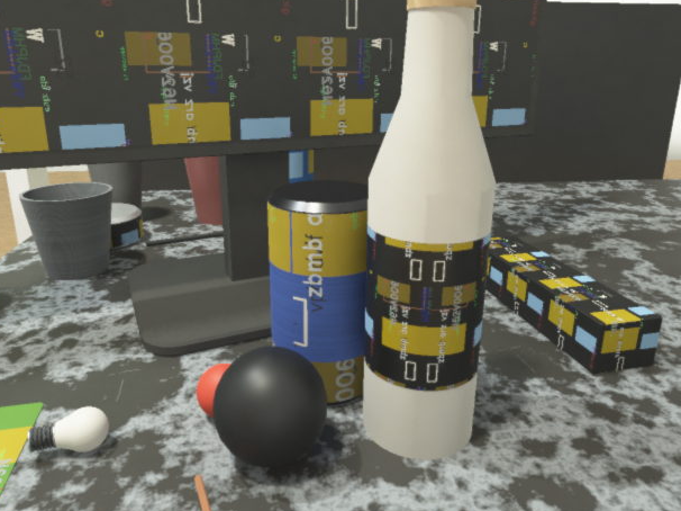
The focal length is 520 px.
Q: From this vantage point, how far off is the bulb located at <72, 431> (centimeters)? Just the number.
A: 26.3
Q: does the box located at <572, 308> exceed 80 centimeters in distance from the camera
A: no
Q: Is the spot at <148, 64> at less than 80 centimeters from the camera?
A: yes
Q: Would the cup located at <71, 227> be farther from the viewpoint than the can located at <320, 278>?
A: yes
